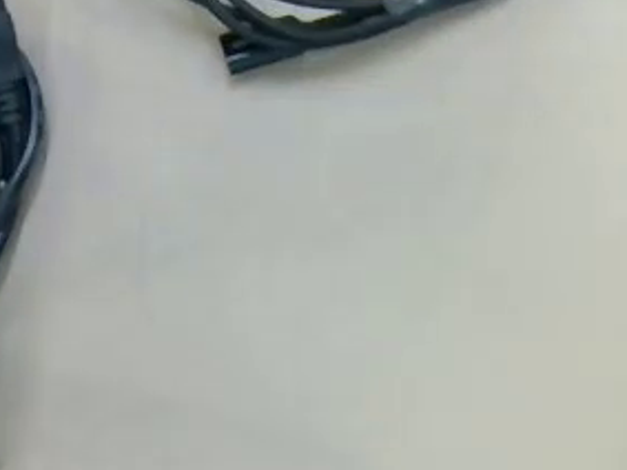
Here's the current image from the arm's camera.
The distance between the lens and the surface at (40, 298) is 30 cm.
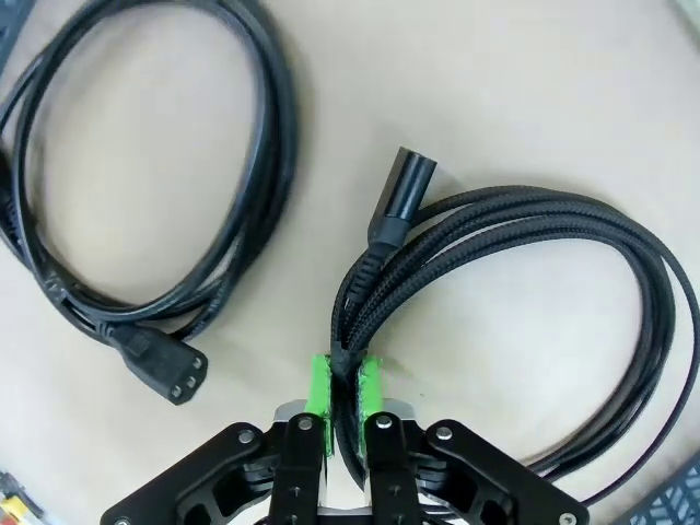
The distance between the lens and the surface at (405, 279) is 13 cm.
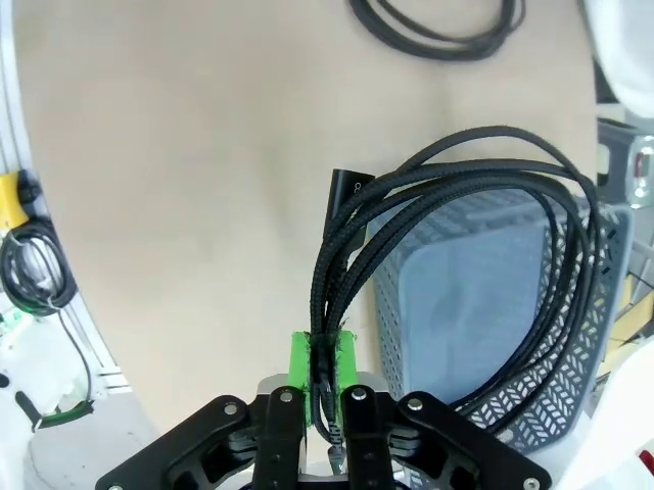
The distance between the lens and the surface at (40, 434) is 146 cm.
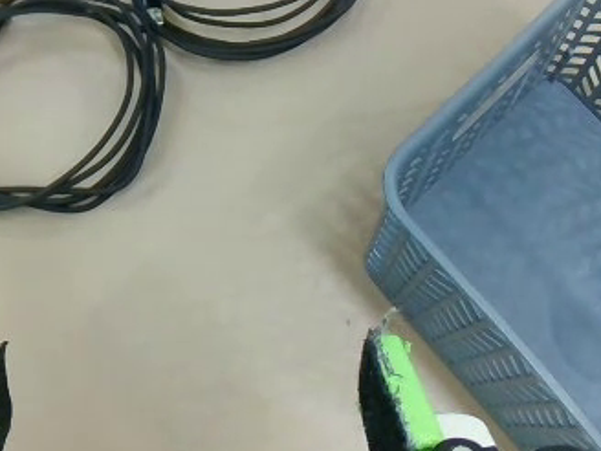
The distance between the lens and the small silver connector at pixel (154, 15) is 43 cm.
